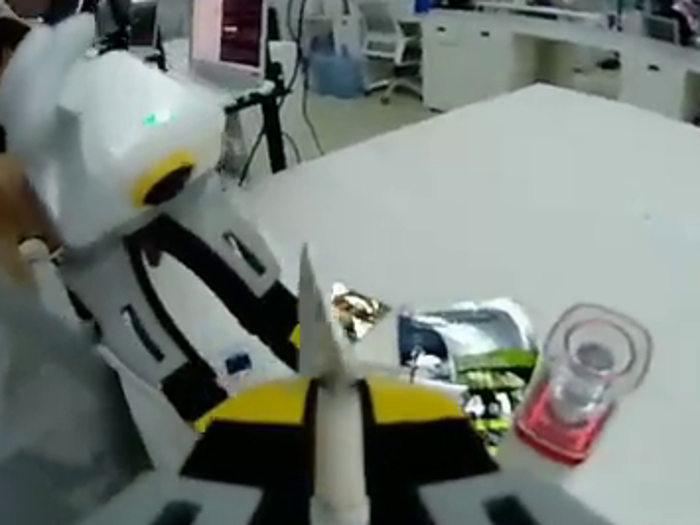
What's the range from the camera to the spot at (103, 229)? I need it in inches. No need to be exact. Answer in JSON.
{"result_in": 5}
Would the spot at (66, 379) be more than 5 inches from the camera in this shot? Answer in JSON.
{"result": true}
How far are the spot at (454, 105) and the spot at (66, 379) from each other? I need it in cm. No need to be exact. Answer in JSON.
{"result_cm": 303}
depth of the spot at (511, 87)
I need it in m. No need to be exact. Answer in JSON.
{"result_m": 2.44}
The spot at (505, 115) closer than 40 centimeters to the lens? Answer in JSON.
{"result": false}
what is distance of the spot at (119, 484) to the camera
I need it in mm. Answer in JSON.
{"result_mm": 243}
